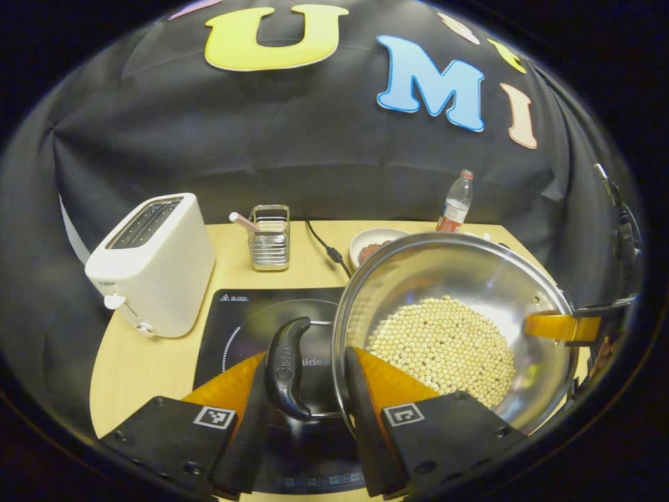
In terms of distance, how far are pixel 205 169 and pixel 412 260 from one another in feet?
1.616

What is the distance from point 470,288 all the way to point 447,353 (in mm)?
105

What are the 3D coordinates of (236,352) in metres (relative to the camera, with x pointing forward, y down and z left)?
(0.227, 0.143, 0.116)

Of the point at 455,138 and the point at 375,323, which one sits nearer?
the point at 375,323

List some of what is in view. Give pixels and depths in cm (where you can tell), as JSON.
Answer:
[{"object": "white toaster", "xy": [152, 268], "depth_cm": 20.2}, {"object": "wire holder", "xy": [270, 238]}, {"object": "steel pot", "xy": [417, 279], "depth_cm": 24.9}, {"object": "black induction cooktop", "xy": [251, 314], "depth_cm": 27.8}, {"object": "cable", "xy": [336, 256]}]

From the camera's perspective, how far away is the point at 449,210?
0.499m

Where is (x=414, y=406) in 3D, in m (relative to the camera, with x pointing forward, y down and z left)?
(0.065, 0.071, -0.036)

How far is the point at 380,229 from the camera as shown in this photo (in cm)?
52.5

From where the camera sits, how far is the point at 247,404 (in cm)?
7.2

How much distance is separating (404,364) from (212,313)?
0.258 m

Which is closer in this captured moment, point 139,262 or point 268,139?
point 139,262

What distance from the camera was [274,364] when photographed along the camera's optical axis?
0.360 feet

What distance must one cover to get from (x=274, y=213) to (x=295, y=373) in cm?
39.8

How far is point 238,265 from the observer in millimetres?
427

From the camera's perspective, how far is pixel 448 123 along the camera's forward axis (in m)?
0.432

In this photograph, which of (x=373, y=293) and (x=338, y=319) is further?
(x=373, y=293)

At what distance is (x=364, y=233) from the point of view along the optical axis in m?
0.511

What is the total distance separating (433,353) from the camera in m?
0.194
